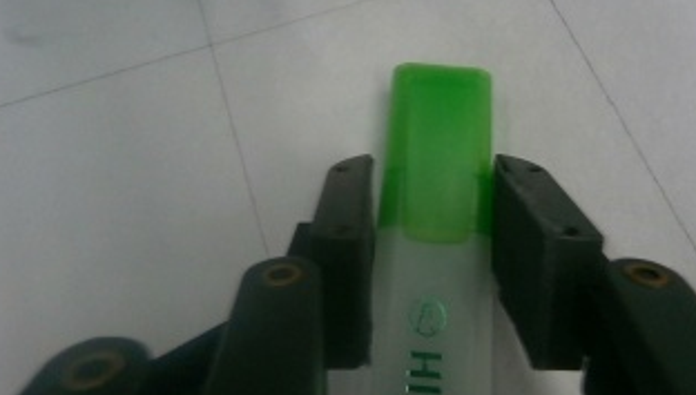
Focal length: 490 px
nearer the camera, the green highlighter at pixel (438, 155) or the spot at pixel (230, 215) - the green highlighter at pixel (438, 155)
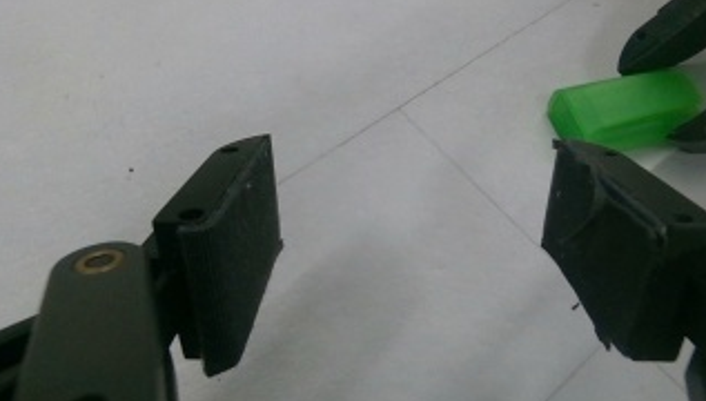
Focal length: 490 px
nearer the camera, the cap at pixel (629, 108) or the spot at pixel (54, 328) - the spot at pixel (54, 328)
